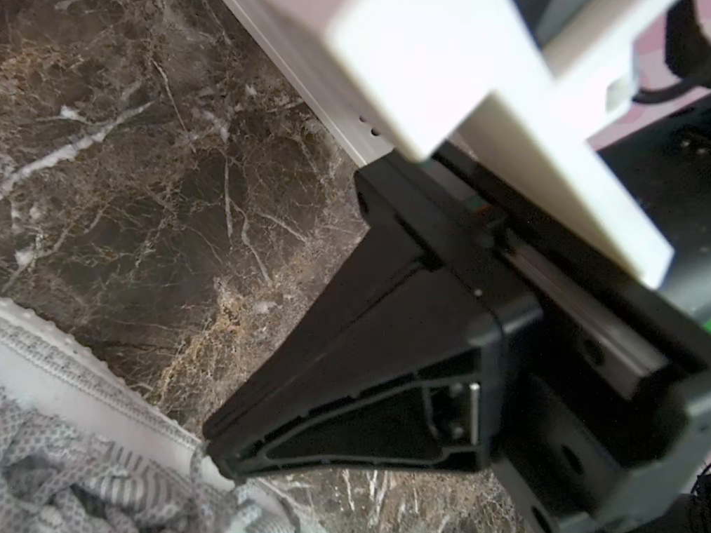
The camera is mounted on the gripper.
Measured from the camera, the closer of the surface at 109,69 and the surface at 26,439 is the surface at 26,439.
From the surface at 440,307 to the surface at 105,214 it is 15 cm.
The surface at 105,214 has a depth from the camera of 19 cm.
